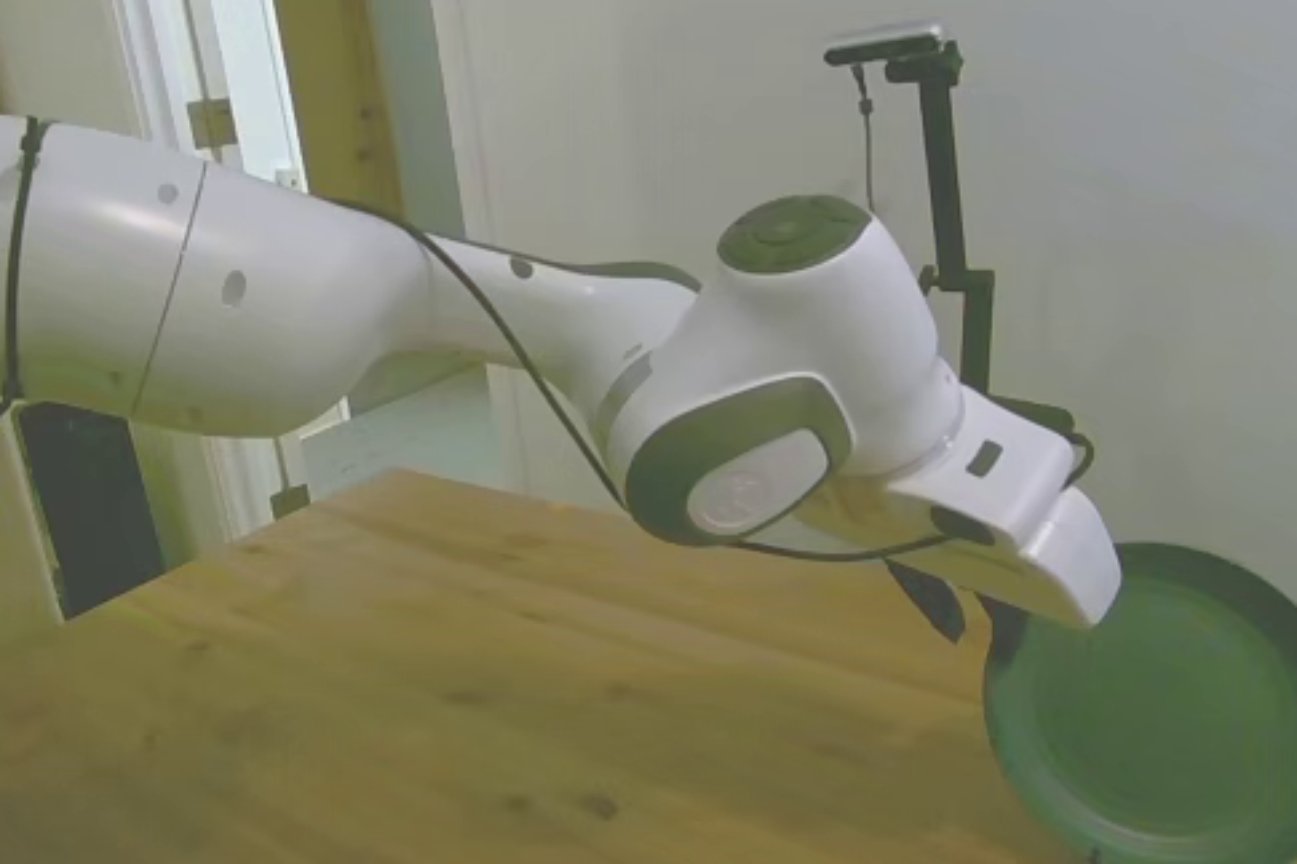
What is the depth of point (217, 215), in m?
0.387
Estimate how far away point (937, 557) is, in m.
0.586
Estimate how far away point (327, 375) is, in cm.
41.5
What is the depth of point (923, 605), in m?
0.662
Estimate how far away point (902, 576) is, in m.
0.652
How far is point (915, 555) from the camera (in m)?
0.601
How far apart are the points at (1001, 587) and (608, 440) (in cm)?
23.4
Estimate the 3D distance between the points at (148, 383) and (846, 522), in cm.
41.7
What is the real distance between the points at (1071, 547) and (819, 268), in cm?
19.3
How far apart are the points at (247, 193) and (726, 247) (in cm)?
21.5
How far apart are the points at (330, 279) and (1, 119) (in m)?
0.130
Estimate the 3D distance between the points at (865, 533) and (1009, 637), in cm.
10.1
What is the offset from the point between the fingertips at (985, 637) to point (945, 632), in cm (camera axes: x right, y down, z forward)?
-2.3, -0.2, 0.7
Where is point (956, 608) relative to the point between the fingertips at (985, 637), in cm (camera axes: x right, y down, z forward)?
-1.5, -1.6, 1.0
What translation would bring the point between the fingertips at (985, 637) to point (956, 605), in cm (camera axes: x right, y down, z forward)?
-1.5, -1.8, 0.9
